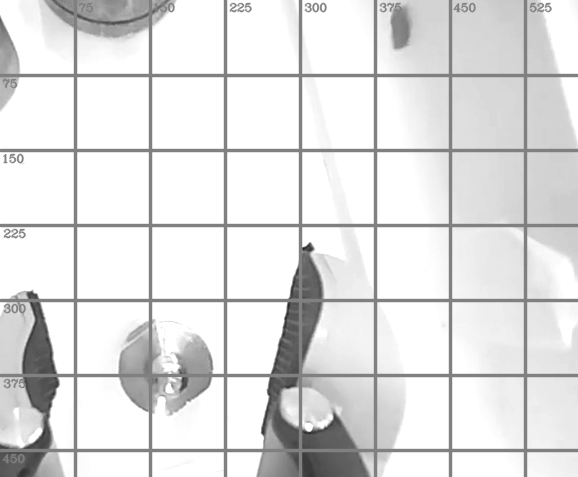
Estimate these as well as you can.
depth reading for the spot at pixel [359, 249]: 19.8 centimeters
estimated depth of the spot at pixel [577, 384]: 12.2 centimeters
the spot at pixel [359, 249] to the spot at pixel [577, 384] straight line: 9.0 centimeters
